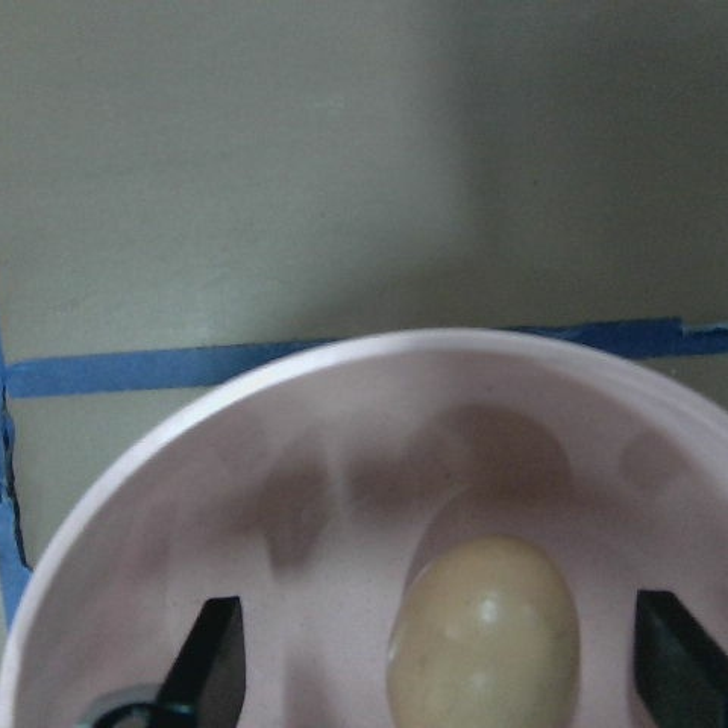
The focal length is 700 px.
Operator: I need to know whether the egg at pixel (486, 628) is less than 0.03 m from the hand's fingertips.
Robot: Yes
